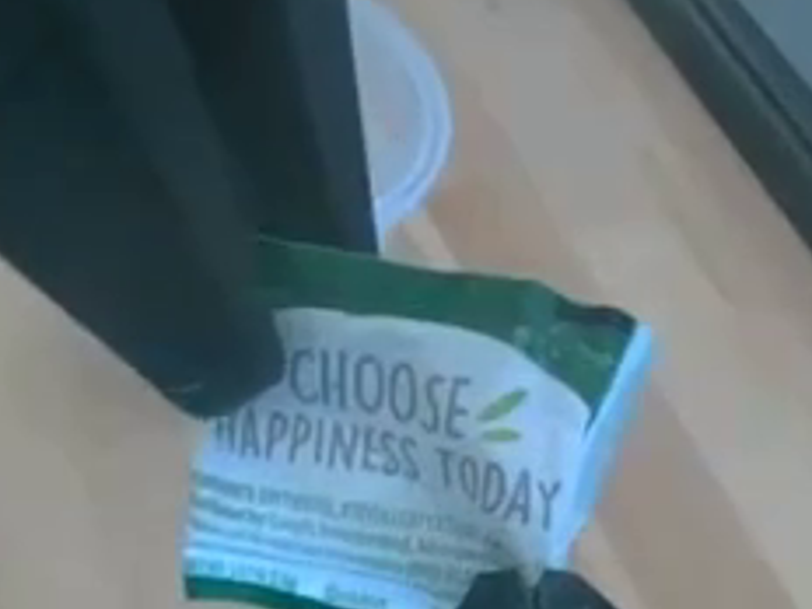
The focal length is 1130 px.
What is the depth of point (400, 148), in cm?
27.9
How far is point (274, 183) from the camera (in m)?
0.11
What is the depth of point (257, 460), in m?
0.12
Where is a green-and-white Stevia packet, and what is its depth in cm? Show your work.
Pixel: (400, 463)
Edge pixels: (232, 409), (597, 492)
Span in pixels = sqrt((597 - 232)**2 + (492 - 409)**2) = 374 px
Physical span ~ 3.8 cm
Depth = focal length * physical span / span in pixels = 1130 * 3.8 / 374 = 11.5 cm
